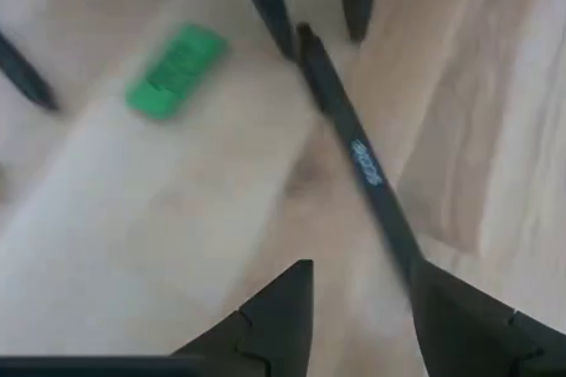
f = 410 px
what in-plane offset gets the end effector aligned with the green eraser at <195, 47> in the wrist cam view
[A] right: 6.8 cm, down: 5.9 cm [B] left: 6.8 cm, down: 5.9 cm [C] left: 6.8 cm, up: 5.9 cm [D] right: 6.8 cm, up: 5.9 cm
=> C
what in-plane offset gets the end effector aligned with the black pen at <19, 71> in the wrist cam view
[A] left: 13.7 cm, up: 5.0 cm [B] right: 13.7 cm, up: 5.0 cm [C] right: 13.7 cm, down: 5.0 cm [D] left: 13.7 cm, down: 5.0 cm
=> A
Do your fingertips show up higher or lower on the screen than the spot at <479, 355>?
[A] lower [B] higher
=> B
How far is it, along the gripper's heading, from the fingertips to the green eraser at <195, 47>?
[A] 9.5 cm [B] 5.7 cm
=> A
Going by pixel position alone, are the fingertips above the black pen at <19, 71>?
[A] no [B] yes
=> A
